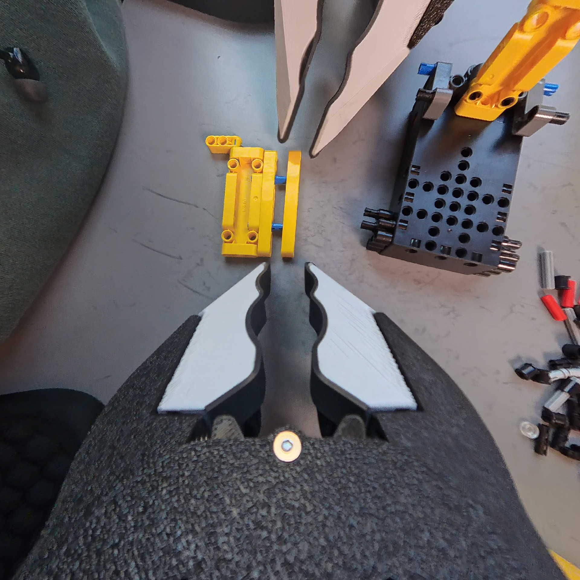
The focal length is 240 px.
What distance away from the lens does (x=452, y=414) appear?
2.43 inches

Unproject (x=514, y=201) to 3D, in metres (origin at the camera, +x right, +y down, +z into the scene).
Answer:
(0.143, -0.056, 0.155)

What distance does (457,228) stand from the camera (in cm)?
13.1

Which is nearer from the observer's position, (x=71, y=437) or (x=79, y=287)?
(x=71, y=437)

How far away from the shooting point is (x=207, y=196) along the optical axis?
0.548ft

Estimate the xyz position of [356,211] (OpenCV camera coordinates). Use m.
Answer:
(0.044, -0.052, 0.160)

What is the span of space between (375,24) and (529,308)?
173 mm

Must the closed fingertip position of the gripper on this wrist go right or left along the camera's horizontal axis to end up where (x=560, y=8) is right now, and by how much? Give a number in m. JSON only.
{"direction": "right", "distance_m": 0.100}

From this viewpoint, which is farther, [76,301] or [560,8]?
[76,301]

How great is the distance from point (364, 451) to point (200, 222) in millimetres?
159

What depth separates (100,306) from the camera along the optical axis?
163mm

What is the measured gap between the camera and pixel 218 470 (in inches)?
1.89

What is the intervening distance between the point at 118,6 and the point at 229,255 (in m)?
0.219

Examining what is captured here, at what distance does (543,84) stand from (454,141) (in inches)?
1.91

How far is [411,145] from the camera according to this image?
0.144 metres

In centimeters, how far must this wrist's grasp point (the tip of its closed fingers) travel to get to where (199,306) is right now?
6.5

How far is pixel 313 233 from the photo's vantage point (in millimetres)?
160

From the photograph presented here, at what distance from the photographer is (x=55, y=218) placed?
0.499 feet

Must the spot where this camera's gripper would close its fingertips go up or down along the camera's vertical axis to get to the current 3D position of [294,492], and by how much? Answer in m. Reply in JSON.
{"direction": "down", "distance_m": 0.052}

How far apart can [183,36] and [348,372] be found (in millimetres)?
257

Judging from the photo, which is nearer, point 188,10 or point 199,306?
point 199,306

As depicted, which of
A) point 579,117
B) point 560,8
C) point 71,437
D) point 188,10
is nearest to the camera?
point 560,8

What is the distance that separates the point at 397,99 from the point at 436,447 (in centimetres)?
20.4

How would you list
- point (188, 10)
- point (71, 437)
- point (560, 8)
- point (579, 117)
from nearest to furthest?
1. point (560, 8)
2. point (71, 437)
3. point (579, 117)
4. point (188, 10)

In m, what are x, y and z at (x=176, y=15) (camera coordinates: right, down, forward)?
(-0.085, -0.205, 0.182)

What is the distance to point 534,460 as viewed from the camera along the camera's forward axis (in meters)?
0.139

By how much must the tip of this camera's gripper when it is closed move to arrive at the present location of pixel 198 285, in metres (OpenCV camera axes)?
(-0.061, 0.011, 0.008)
